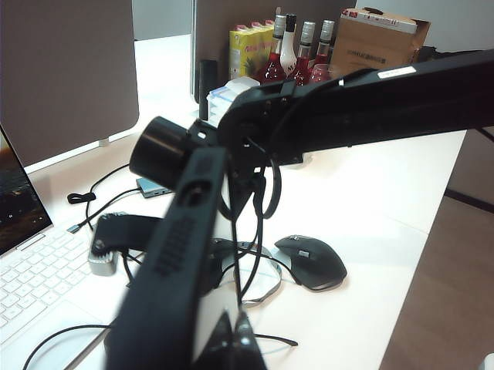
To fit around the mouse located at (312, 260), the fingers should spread 10 cm.
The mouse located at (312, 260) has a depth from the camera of 54 cm.
